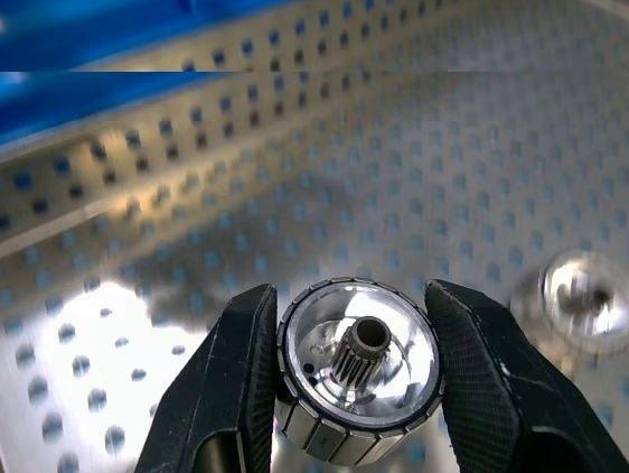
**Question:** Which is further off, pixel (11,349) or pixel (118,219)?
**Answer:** Pixel (118,219)

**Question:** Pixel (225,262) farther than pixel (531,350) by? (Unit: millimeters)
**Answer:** 108mm

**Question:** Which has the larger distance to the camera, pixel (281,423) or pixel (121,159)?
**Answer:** Pixel (121,159)

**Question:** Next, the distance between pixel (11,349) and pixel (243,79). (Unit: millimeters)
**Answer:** 164mm

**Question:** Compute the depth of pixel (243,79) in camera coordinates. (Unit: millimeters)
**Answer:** 233mm

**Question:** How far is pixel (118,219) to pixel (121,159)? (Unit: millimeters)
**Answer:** 30mm

